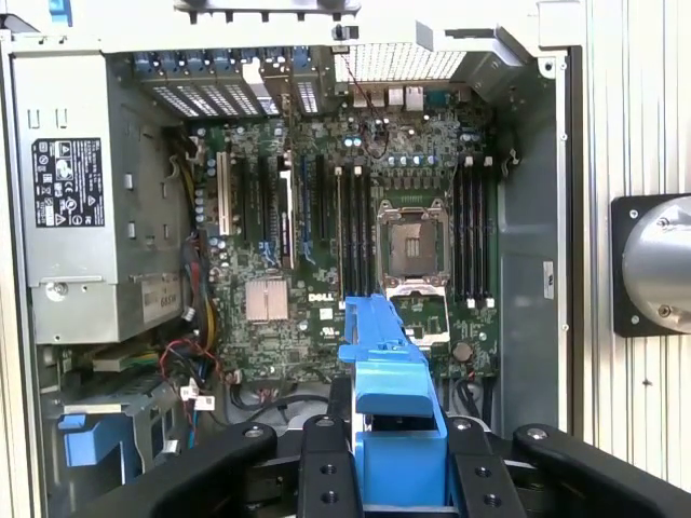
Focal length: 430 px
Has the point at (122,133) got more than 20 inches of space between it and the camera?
no
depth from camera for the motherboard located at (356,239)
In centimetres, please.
45.7 centimetres
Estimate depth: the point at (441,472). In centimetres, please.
10.2 centimetres
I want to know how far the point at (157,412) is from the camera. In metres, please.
0.370 metres
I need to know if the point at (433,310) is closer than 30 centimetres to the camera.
no
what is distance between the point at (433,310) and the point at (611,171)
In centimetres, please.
25.9 centimetres
